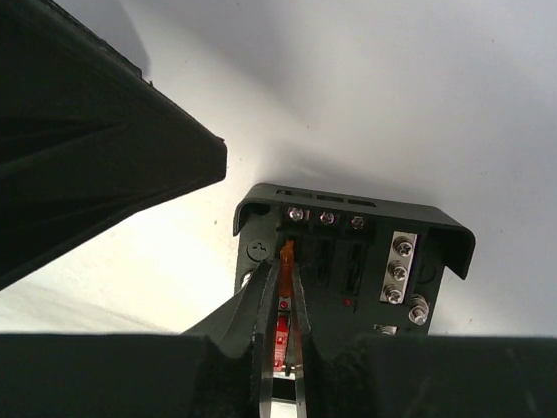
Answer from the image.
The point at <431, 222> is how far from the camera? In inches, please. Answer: 5
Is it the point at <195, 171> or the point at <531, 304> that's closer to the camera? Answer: point at <195, 171>
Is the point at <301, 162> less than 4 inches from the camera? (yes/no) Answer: No.
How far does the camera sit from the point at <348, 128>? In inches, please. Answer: 6
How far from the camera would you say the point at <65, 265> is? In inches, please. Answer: 7
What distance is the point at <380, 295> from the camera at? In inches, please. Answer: 6
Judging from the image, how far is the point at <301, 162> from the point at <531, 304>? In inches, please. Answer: 5
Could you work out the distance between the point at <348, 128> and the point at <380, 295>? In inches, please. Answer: 3
